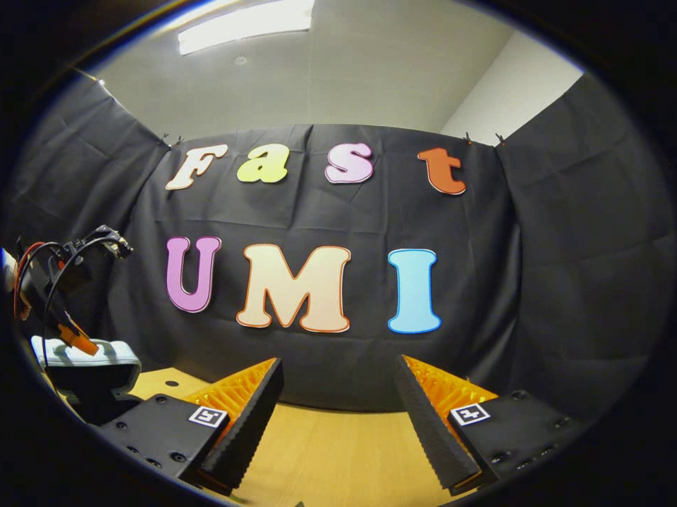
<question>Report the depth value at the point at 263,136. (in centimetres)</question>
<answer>approximately 92.4 centimetres</answer>
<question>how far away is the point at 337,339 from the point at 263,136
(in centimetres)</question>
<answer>approximately 105.1 centimetres</answer>
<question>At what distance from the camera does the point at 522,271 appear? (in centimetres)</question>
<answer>approximately 65.7 centimetres</answer>
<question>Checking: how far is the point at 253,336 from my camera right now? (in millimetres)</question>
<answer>approximately 618 millimetres</answer>
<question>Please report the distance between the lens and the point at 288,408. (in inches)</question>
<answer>approximately 21.7 inches</answer>
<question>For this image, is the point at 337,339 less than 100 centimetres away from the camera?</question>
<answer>yes</answer>
